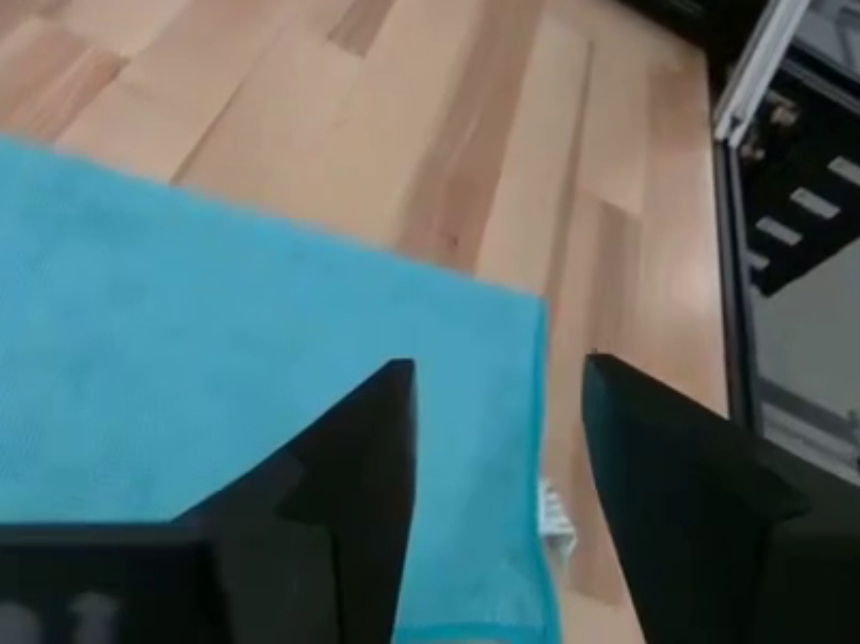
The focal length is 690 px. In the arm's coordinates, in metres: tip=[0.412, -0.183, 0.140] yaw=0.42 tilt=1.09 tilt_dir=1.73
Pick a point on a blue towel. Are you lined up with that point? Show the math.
Blue towel: pixel (50, 335)
Where the gripper would land if it went straight down: (264, 596)
Gap right in the image ≈ -0.082 m
Gap up in the image ≈ 0.071 m
Image right, in the arm's axes = (cos(yaw), sin(yaw)) = (cos(0.42), sin(0.42)) = (0.913, 0.408)
Image up, in the arm's axes = (-sin(yaw), cos(yaw)) = (-0.408, 0.913)
Move = gap right * image right + gap up * image up = -0.082 * (0.913, 0.408) + 0.071 * (-0.408, 0.913) = (-0.104, 0.031) m
New position = tip + move = (0.412, -0.183) + (-0.104, 0.031) = (0.308, -0.152) m
Distance to move = sqrt((-0.104)^2 + 0.031^2) = 0.109 m
Lined up (within 0.02 m)? 0.109 >= 0.02, so no
